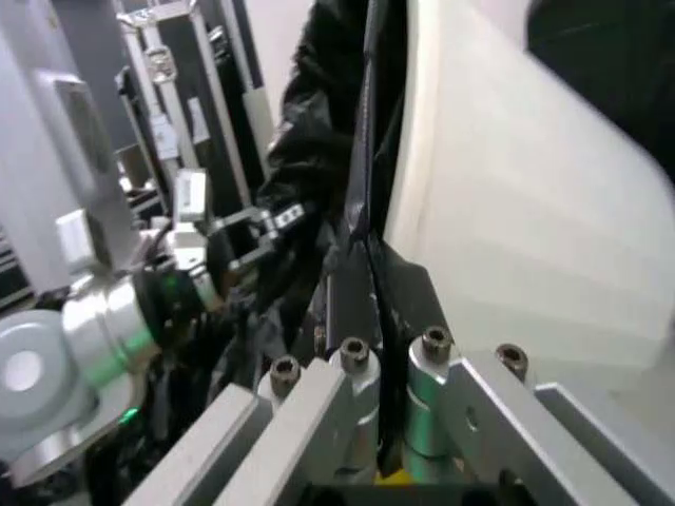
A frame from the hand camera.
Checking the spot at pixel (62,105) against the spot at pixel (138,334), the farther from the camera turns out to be the spot at pixel (62,105).
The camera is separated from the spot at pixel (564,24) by 32 centimeters.
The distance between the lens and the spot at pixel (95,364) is 28 centimeters.
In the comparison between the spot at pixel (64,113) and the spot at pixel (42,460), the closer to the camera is the spot at pixel (42,460).
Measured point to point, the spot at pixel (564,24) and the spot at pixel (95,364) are 48 centimeters apart.
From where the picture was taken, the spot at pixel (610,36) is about 30 centimeters away.
